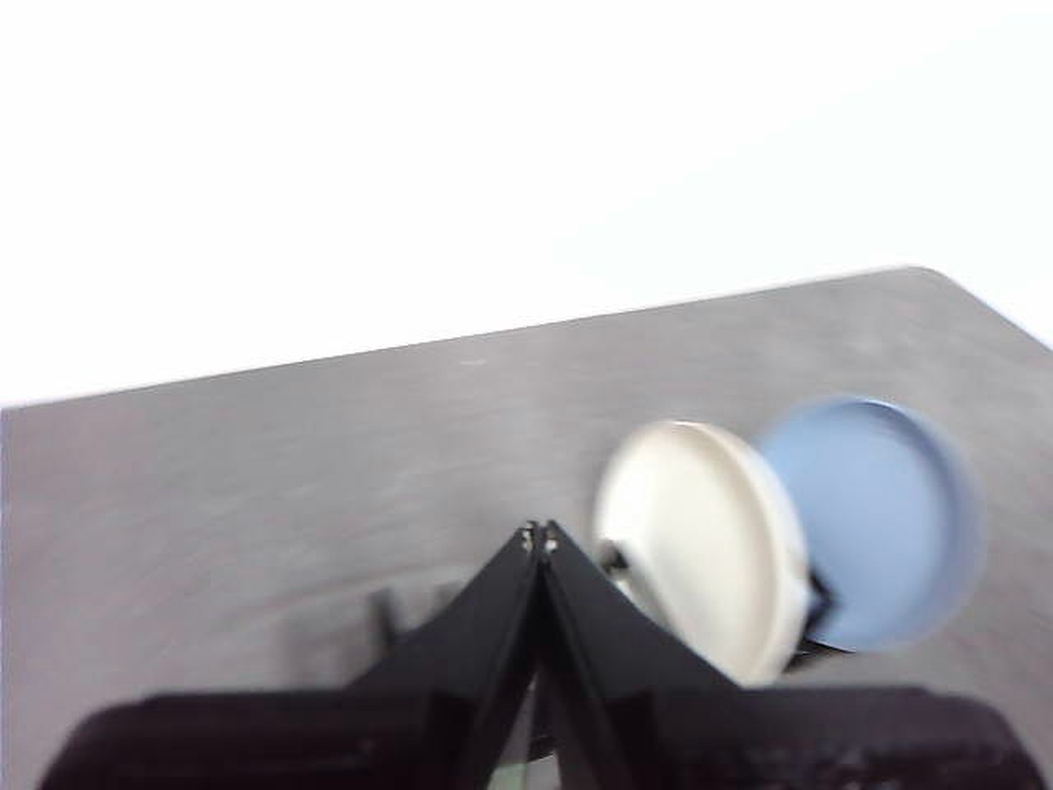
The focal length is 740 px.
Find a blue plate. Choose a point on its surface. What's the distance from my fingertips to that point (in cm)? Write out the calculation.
Where the fingertips would meet: pixel (538, 547), depth ≈ 13.3 cm
Blue plate: pixel (882, 494), depth ≈ 60.1 cm
Ahead = object depth − fingertip depth = 60.1 − 13.3 = 46.8 cm
Right of the fingertips ≈ 27.5 cm
Down from the fingertips ≈ 5.2 cm
Total distance = √(ahead² + right² + down²) = √(46.8² + 27.5² + 5.2²) = 54.5 cm
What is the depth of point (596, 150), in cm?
81.0
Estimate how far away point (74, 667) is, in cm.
55.9
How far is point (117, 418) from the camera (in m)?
0.76
